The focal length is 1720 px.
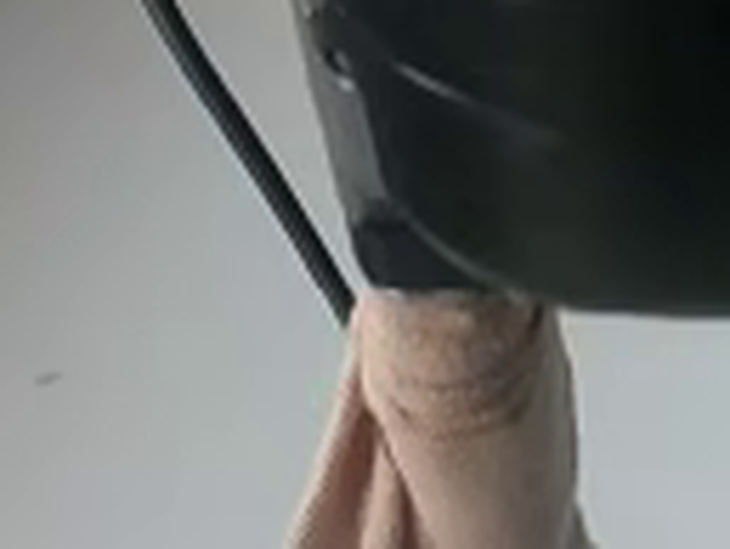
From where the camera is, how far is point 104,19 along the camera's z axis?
5.536ft

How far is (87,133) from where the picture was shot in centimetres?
158.6

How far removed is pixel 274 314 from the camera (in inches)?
53.80

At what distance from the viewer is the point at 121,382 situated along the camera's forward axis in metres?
1.372
